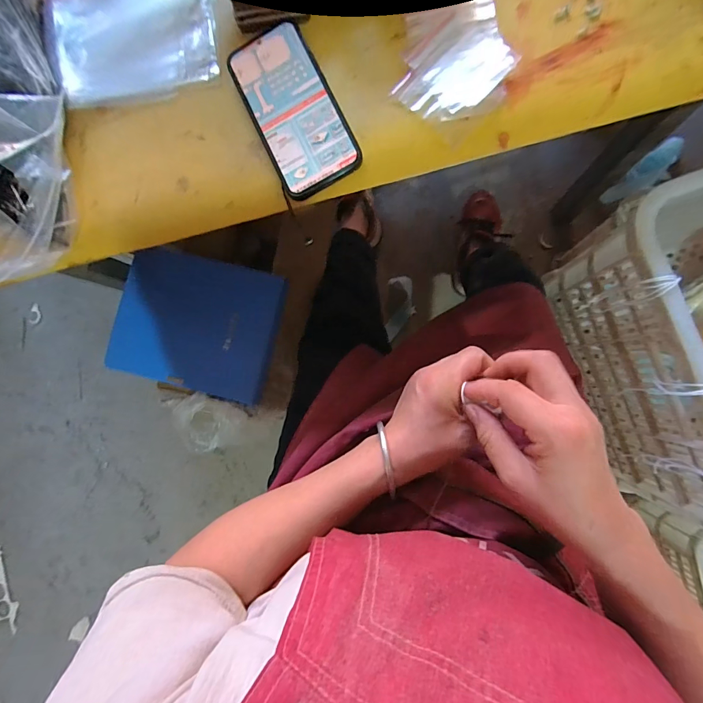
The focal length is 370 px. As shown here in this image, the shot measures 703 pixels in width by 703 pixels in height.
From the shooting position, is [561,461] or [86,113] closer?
[561,461]

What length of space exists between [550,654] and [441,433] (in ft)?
0.496

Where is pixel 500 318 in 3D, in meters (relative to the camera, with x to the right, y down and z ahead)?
(0.205, -0.046, 0.503)

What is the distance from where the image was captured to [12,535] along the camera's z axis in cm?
118.7

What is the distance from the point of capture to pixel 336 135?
0.335m

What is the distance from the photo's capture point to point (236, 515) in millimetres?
341

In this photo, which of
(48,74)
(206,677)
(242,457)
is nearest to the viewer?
(206,677)

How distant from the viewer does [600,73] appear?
31.2 centimetres

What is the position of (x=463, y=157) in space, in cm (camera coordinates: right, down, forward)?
(10.3, -17.8, 33.6)

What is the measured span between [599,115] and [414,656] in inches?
16.77

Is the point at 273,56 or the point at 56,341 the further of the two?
the point at 56,341

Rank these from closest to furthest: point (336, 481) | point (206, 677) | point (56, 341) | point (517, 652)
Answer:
point (206, 677) → point (517, 652) → point (336, 481) → point (56, 341)

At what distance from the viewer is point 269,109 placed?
347 mm

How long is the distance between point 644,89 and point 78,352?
1471mm

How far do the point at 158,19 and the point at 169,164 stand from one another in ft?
0.515

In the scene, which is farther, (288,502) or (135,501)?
(135,501)

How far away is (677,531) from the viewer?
0.691 metres

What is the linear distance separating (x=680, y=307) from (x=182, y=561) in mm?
525

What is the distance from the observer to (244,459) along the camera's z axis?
1.099 m

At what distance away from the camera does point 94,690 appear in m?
0.201

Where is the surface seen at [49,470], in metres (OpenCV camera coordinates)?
(-0.992, 0.391, 1.201)

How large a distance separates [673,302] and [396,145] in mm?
316

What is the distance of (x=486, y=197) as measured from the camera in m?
0.998
